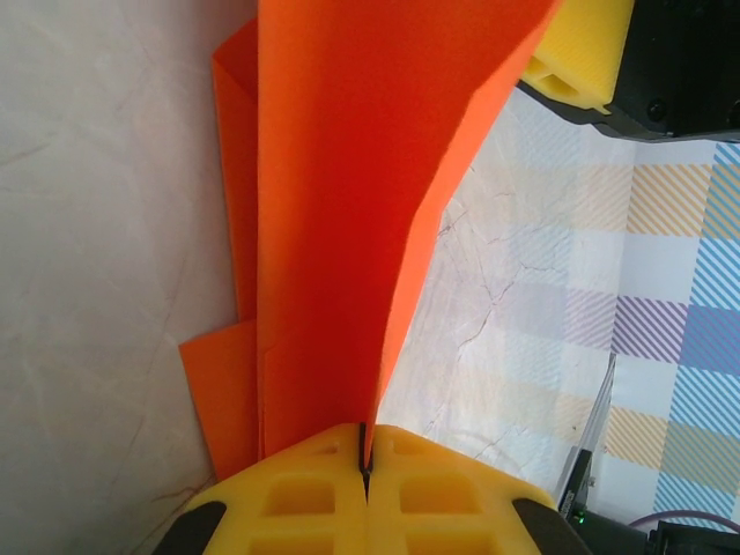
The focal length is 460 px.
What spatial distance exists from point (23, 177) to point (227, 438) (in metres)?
0.048

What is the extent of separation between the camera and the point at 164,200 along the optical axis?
2.45 inches

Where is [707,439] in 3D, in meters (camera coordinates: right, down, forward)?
(0.465, 0.218, 0.608)

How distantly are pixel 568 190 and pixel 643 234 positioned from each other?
0.415 m

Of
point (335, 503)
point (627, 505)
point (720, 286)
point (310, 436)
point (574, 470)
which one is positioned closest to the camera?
point (335, 503)

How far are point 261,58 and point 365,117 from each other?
17 millimetres

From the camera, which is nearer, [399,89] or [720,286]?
[399,89]

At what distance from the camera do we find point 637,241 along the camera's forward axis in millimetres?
598

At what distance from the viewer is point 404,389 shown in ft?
0.419

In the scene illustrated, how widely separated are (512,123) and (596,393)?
0.442m

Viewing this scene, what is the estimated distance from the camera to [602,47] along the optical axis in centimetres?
10.8

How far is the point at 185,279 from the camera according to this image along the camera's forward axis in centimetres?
6.6

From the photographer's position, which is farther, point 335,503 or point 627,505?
point 627,505

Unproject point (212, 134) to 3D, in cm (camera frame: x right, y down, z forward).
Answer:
(-2.2, -2.1, 6.7)

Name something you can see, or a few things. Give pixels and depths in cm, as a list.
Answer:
- paper (348, 208): 7.3 cm

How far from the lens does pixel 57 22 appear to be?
0.049 meters

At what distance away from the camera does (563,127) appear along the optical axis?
0.233m

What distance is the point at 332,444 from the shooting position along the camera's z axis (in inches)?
3.08
